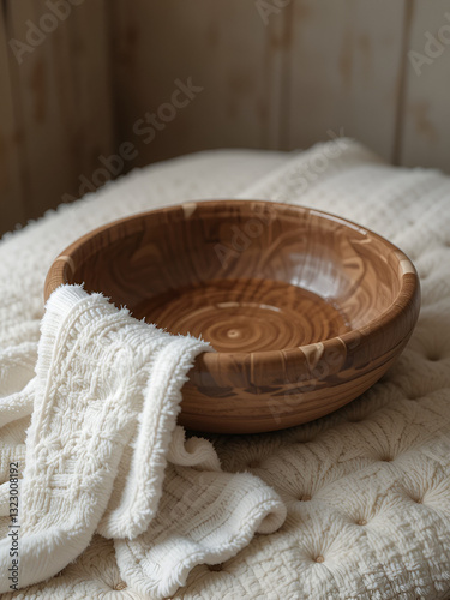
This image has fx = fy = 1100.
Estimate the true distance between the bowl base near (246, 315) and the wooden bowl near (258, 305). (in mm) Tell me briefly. Straight-line distance, the bowl base near (246, 315) to the wooden bowl near (258, 305): 21mm.
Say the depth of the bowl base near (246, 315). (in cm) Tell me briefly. The bowl base near (246, 315) appears at a camera distance of 85.0cm.
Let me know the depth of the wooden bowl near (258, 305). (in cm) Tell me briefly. Relative to the camera, the wooden bowl near (258, 305) sits at a depth of 86.7cm.
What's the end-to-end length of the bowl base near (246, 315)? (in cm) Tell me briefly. At its longest, the bowl base near (246, 315) measures roughly 16.6cm.
